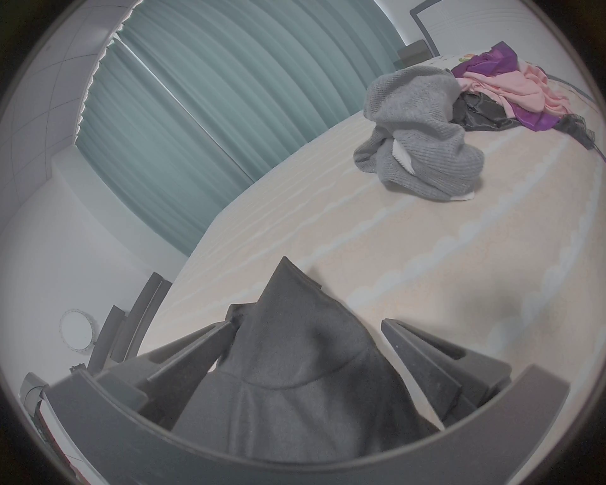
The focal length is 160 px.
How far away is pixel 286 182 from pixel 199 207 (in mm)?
1613

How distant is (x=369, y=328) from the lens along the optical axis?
4.28 inches

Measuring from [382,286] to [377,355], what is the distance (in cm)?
5.5

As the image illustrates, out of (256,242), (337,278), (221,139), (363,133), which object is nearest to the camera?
(337,278)

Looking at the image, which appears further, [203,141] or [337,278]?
[203,141]

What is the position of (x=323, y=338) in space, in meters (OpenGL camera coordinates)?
(0.016, -0.071, -0.111)

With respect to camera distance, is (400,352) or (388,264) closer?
(400,352)

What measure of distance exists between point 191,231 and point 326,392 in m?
2.373

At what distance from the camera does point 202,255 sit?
0.662 meters

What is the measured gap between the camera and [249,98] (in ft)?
3.209

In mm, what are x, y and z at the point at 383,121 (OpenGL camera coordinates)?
(101, 152, -163)

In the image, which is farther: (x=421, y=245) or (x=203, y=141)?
(x=203, y=141)

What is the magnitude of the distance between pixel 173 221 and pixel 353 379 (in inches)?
97.59

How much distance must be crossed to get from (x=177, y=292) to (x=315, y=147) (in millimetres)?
890

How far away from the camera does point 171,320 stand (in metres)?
0.408

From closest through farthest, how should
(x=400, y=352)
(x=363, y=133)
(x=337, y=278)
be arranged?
1. (x=400, y=352)
2. (x=337, y=278)
3. (x=363, y=133)

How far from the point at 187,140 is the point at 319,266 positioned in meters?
1.769

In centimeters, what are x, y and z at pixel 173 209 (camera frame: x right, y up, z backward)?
(-160.8, 41.3, -168.3)

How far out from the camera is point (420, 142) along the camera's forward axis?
122 millimetres

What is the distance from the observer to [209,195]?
5.111 ft

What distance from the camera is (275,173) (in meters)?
0.830

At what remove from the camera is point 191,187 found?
59.08 inches

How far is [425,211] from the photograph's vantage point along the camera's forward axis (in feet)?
0.457
